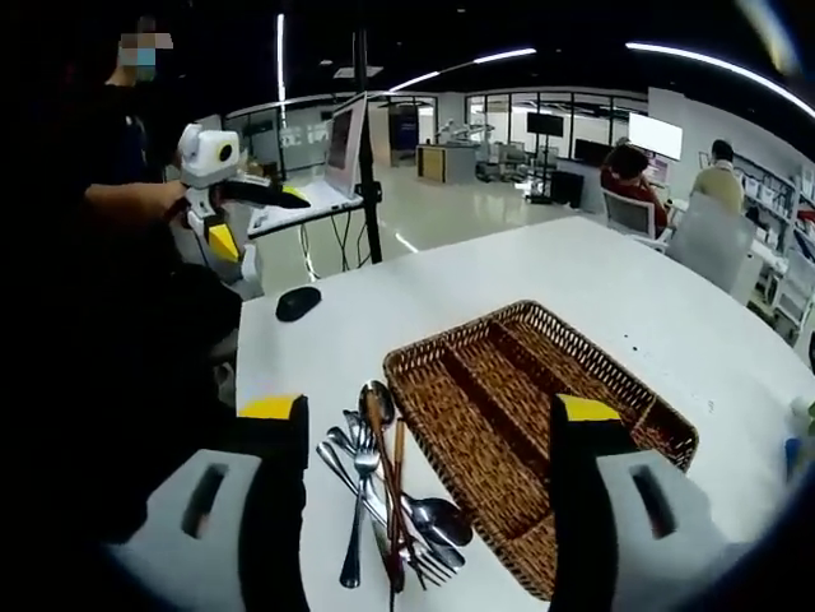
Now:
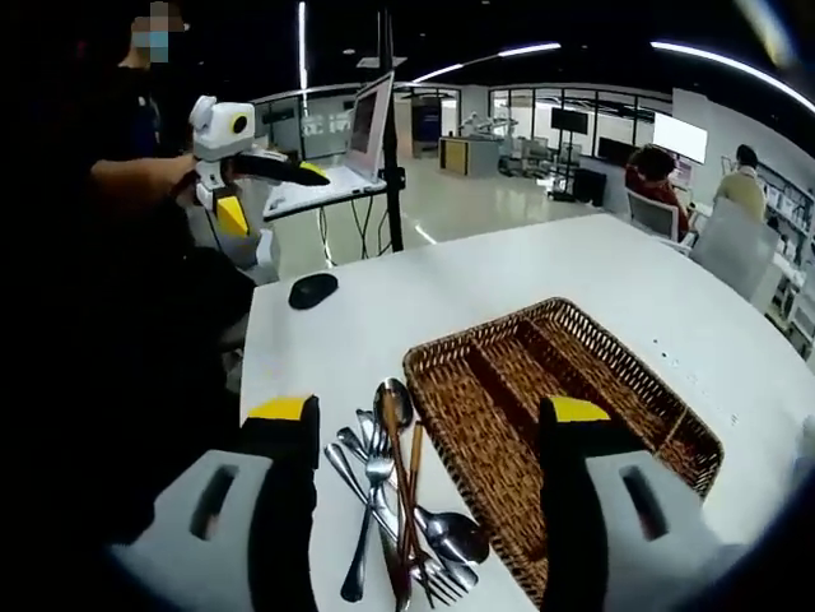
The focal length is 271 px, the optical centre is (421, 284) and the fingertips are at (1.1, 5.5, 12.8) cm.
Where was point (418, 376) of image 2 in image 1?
[397, 377]
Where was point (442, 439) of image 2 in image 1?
[421, 431]
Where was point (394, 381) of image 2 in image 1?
[376, 383]
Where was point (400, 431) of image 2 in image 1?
[384, 427]
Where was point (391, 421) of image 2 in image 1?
[375, 418]
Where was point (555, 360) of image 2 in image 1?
[524, 357]
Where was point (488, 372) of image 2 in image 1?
[461, 371]
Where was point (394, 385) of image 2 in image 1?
[376, 386]
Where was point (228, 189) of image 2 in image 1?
[218, 216]
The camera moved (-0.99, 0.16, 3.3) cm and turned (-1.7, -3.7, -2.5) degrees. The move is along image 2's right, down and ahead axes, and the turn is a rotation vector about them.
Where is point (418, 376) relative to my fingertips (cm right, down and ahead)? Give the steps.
Same point in image 1: (397, 377)
Lens distortion: small
Corrected for the turn = (397, 377) rotated by (1.7, 3.7, 2.5) degrees = (411, 367)
Shift in y = 367 − 376 = -9 px, too small to triangulate
Depth ≈ 31.2 cm
Right of the camera ≈ -0.4 cm
Down from the camera ≈ 11.1 cm
Offset = (right, down, depth) − fingertips = (-0.4, 11.1, 31.2) − (1.1, 5.5, 12.8) = (-1.5, 5.6, 18.4) cm
Between the fingers? no
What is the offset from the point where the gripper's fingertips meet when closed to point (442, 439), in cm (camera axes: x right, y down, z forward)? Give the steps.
Same point in image 1: (421, 431)
Lens distortion: too large to triangulate
Depth ≈ 20.9 cm
Right of the camera ≈ 1.8 cm
Down from the camera ≈ 13.6 cm
Offset = (right, down, depth) − fingertips = (1.8, 13.6, 20.9) − (1.1, 5.5, 12.8) = (0.7, 8.1, 8.1) cm
Between the fingers? no
